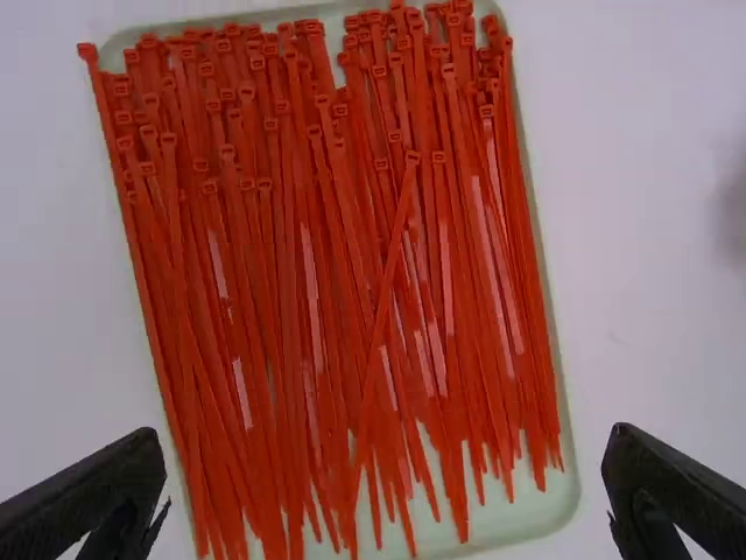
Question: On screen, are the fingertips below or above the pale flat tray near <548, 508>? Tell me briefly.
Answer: The fingertips appear above the pale flat tray near <548, 508> in the 2D image.

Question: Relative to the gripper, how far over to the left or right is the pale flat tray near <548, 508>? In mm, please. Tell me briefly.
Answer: About 118 mm right, I think.

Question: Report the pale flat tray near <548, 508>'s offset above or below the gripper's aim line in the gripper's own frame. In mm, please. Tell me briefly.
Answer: Roughly 214 mm down.

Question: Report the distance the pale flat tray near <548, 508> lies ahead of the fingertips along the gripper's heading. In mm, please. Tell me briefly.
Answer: 150 mm forward.

